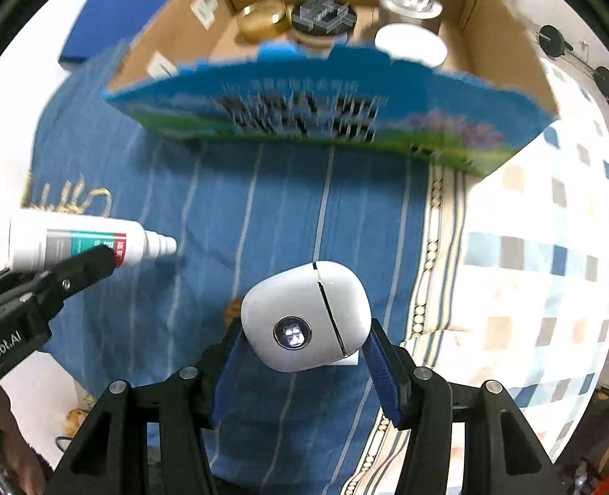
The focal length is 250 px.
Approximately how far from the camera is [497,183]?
188mm

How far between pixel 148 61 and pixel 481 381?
48.2 cm

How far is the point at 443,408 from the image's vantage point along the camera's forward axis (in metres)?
0.056

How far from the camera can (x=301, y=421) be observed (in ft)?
0.685

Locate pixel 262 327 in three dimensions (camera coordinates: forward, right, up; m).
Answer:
(0.104, -0.018, -0.034)

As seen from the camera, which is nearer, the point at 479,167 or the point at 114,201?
the point at 479,167

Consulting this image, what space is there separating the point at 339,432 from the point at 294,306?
189 millimetres

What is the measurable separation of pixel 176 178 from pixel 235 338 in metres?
0.221

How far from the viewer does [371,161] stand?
214mm

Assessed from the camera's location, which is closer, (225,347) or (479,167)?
(225,347)

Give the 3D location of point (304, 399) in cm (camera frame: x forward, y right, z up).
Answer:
(21.1, 0.0, -14.2)

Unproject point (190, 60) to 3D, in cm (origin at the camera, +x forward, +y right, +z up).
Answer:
(24.6, -15.1, 24.7)

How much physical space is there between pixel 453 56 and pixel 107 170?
48.2cm

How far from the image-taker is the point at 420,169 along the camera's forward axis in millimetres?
206

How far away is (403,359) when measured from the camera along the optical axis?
0.085 meters

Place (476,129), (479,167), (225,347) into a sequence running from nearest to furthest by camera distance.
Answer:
1. (225,347)
2. (476,129)
3. (479,167)

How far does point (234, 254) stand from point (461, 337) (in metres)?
0.222

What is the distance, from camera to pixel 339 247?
0.217 meters

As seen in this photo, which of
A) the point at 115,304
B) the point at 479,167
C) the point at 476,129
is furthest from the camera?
the point at 115,304

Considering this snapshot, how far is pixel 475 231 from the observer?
191 mm

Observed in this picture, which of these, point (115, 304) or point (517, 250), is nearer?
point (517, 250)

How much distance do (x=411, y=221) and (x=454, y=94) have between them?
0.117 metres

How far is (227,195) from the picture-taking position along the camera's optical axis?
236mm
